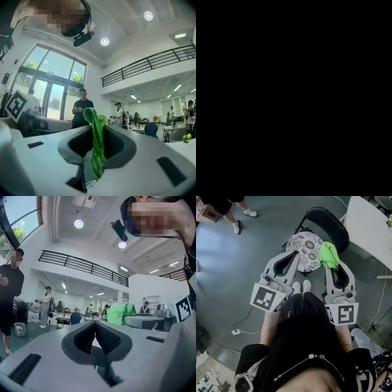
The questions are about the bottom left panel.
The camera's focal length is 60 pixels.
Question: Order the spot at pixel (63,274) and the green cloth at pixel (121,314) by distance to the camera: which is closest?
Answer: The green cloth at pixel (121,314).

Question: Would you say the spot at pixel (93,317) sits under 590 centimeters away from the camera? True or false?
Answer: True.

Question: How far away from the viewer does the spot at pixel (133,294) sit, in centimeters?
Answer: 362.8 centimeters.

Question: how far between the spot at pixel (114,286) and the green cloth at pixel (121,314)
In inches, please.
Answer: 135.7 inches.

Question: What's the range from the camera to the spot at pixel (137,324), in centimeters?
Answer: 11.4 centimeters.

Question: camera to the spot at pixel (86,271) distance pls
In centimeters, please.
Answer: 298.4 centimeters.

